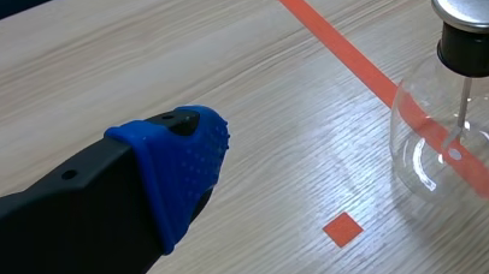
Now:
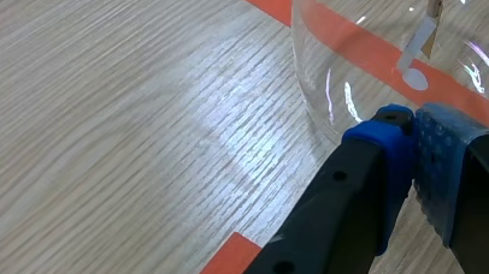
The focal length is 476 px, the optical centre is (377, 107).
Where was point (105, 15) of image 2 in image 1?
[299, 88]
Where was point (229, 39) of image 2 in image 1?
[359, 112]
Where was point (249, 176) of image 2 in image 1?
[356, 186]
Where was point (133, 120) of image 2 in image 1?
[305, 147]
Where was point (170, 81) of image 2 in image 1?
[326, 130]
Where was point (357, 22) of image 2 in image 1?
[430, 115]
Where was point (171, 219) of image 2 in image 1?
[316, 199]
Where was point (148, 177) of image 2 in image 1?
[309, 176]
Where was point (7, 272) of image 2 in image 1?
[244, 205]
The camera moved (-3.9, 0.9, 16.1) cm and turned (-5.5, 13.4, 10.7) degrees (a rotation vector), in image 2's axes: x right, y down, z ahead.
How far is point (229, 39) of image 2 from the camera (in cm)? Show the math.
In image 1: (359, 112)
Lens distortion: small
Without the rotation = (359, 112) rotated by (5.5, -13.4, -10.7) degrees = (242, 80)
Disparity in y = 80 - 39 = 41 px
Pixels from centre = 80 - 107 = -27 px
Depth = (focal length × move down - pixels from centre × move ahead) / disparity = (476 × 0.9 - (-27) × 16.1) / 41 = (428.4 - (-434.7)) / 41 = 863.1 / 41 = 21.1 cm
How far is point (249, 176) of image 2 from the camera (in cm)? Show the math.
In image 1: (356, 186)
Lens distortion: small
Without the rotation = (356, 186) rotated by (5.5, -13.4, -10.7) degrees = (254, 155)
Disparity in y = 155 - 176 = -21 px
Pixels from centre = 155 - 107 = 48 px
Depth = (focal length × move down - pixels from centre × move ahead) / disparity = (476 × 0.9 - 48 × 16.1) / (-21) = (428.4 - 772.8) / (-21) = -344.4 / (-21) = 16.4 cm
